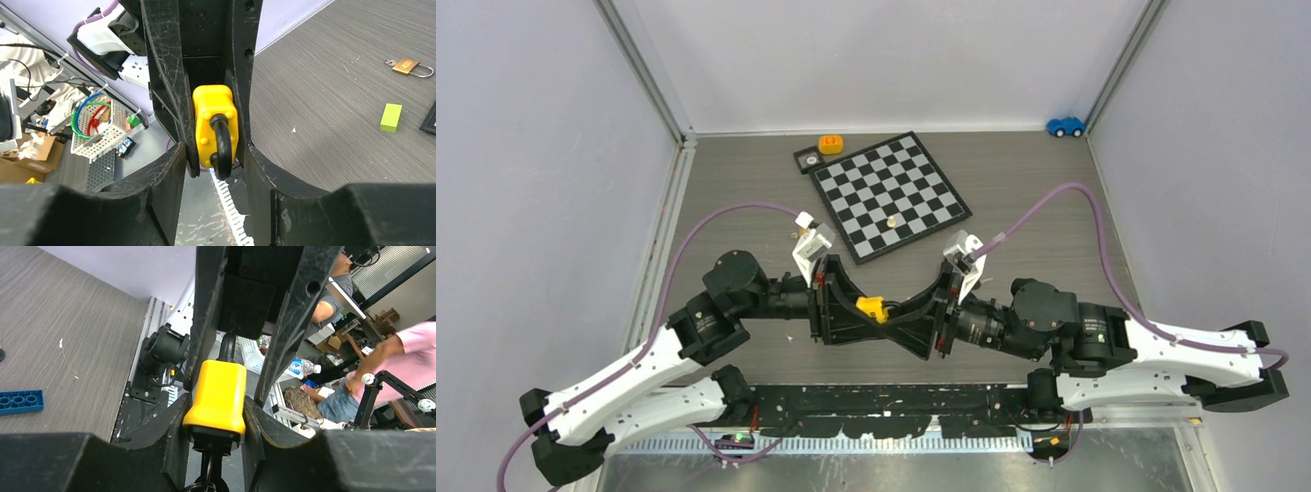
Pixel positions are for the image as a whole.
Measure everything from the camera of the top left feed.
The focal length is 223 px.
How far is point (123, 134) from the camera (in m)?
0.833
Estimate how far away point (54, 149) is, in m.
2.723
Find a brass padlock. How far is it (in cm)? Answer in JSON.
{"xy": [406, 67], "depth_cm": 46.4}
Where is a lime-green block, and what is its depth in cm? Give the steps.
Location: (392, 117)
Edges: (387, 131), (393, 103)
Span in pixels = √((393 − 387)² + (131 − 103)²) = 29 px
Actual span ≈ 5.6 cm
Depth = focal length × actual span ÷ span in pixels = 223 × 5.6 ÷ 29 = 43.1 cm
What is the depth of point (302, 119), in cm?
53.1
